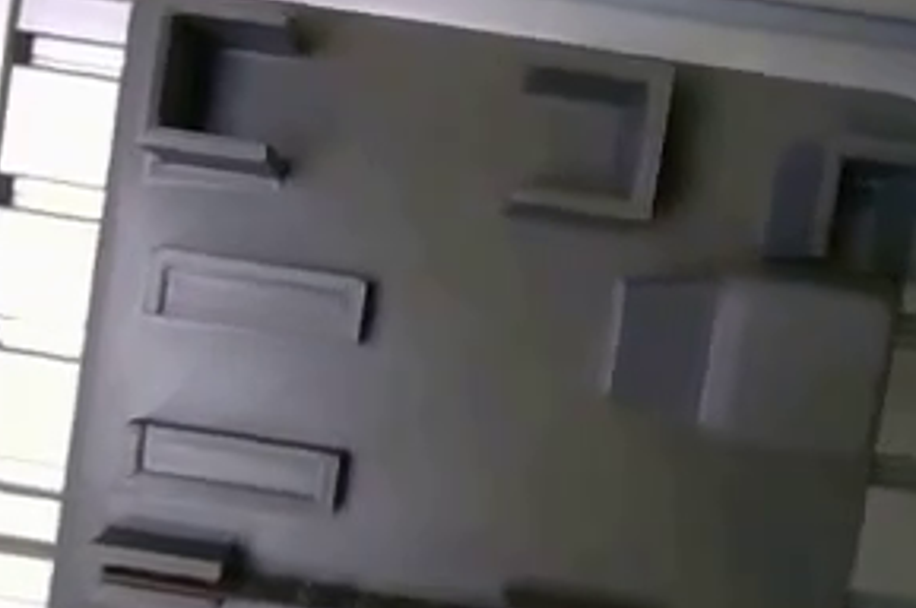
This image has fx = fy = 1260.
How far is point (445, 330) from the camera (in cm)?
33.8
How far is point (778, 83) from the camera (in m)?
0.333
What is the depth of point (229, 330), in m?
0.339
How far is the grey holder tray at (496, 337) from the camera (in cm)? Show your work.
True span ≈ 21.4 cm
Edges: (88, 354), (865, 472)
Apparent span = sqrt((865 - 88)^2 + (472 - 354)^2) = 786 px
Depth = focal length * true span / apparent span = 1260 * 21.4 / 786 = 34.3 cm
